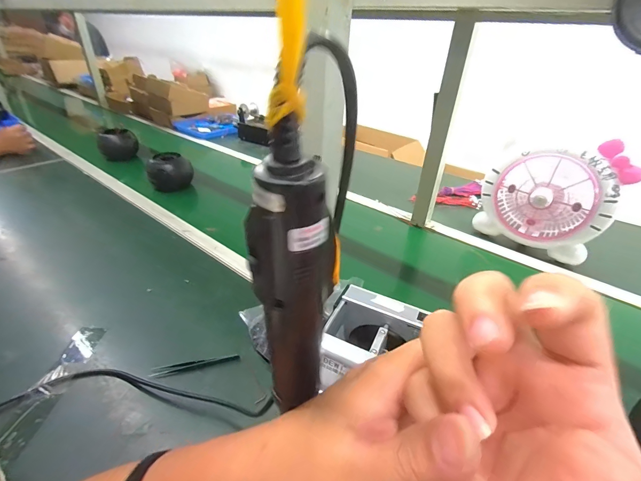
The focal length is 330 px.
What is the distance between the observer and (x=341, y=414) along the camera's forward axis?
16.4 cm

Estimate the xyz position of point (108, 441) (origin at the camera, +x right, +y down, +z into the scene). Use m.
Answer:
(-0.256, 0.243, 0.395)

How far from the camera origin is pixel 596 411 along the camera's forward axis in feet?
0.406

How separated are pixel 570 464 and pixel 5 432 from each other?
578 mm

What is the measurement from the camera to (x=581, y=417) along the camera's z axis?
12.4cm

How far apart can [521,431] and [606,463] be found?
0.028 meters

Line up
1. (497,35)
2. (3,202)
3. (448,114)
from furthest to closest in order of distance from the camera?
(497,35) → (3,202) → (448,114)

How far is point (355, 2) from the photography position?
345 mm

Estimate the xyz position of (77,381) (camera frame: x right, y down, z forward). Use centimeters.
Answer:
(-34.3, 19.8, 46.0)

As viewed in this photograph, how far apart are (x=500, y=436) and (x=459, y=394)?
39 millimetres

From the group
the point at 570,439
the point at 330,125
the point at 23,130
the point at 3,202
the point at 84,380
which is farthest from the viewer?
the point at 23,130

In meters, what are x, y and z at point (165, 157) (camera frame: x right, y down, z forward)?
(-0.483, -0.259, 1.017)

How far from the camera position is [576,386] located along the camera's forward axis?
126 mm

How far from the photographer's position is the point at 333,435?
15.8 centimetres

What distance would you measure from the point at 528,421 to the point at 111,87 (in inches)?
99.64

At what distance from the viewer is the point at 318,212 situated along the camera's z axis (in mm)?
139

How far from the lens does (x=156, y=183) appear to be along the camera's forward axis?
3.254 ft

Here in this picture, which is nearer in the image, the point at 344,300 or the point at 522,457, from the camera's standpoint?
the point at 522,457

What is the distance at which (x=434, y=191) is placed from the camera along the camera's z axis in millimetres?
821

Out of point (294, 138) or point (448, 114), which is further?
point (448, 114)

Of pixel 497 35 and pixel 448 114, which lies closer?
pixel 448 114

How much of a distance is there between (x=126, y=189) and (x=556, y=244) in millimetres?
1233
